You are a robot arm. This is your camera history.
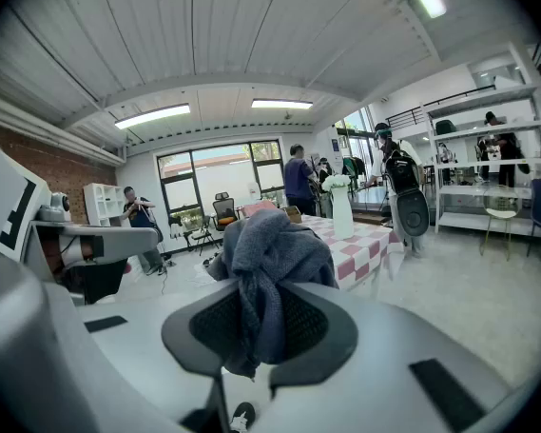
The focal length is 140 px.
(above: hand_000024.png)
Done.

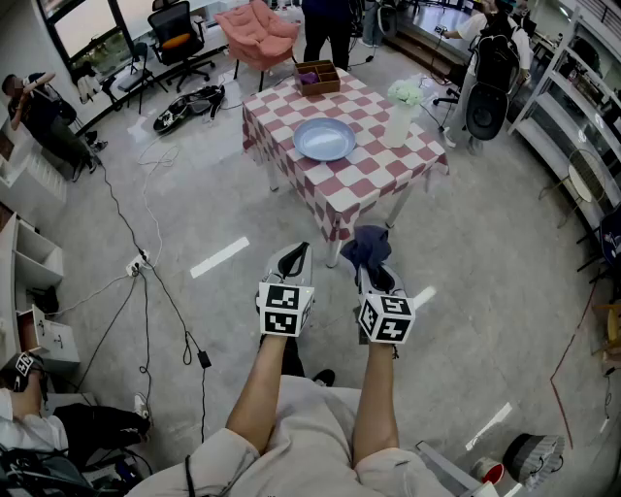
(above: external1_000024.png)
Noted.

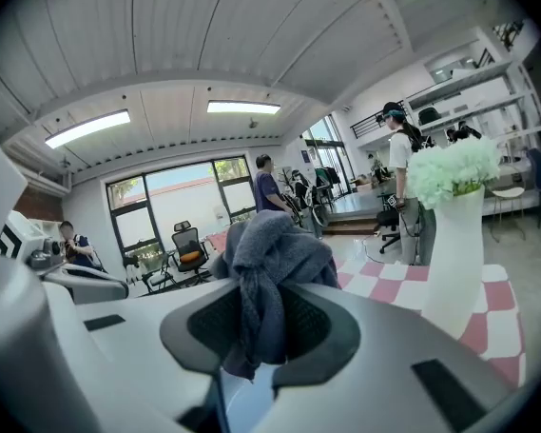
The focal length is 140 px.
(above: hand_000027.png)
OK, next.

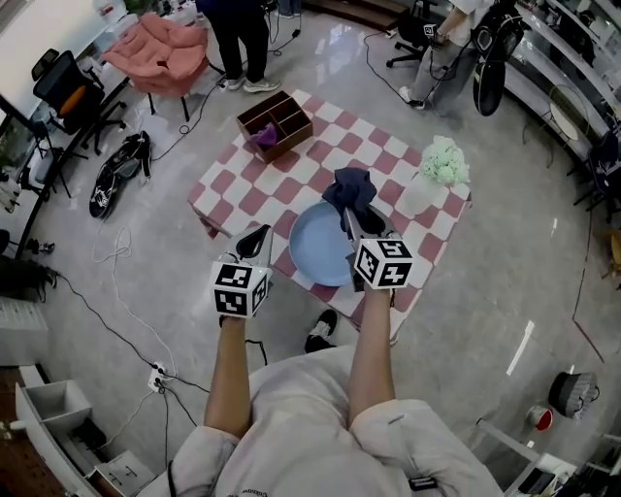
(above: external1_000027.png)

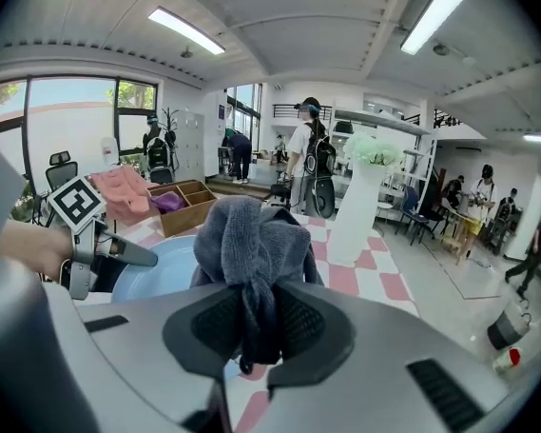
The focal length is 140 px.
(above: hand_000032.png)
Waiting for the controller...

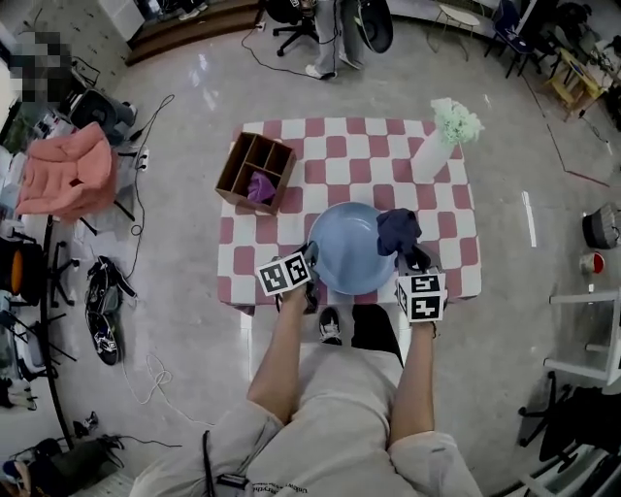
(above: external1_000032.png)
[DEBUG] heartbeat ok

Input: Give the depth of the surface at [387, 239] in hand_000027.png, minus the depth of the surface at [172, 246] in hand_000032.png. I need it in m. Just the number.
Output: 1.59
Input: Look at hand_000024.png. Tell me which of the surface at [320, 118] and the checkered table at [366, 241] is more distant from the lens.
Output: surface at [320, 118]
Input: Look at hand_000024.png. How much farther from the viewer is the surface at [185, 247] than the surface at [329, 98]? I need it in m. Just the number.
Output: 0.80
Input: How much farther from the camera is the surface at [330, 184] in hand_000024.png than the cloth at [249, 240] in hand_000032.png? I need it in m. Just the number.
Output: 0.52
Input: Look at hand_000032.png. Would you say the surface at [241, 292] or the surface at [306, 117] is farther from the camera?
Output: surface at [306, 117]
